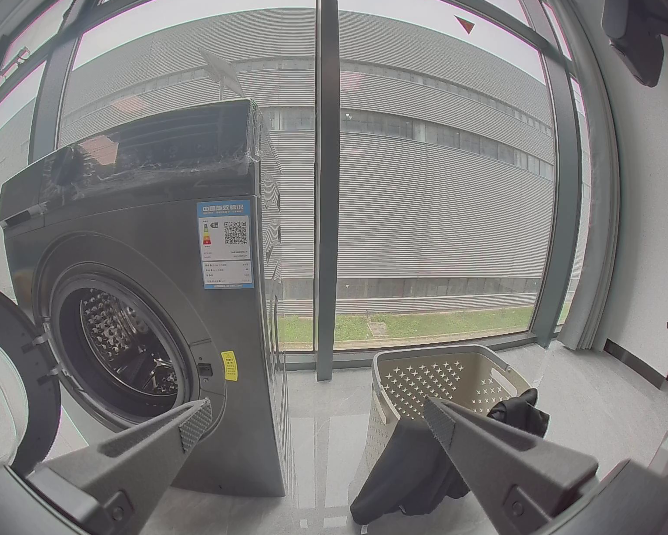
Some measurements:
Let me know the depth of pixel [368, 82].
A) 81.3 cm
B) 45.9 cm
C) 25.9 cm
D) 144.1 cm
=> A
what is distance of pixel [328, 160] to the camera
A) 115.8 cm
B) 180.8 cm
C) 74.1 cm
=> C
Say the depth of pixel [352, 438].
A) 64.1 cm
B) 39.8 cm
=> A
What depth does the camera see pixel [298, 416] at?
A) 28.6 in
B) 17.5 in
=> A
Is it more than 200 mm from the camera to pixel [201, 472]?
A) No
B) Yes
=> B
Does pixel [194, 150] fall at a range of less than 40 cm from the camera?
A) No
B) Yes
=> B
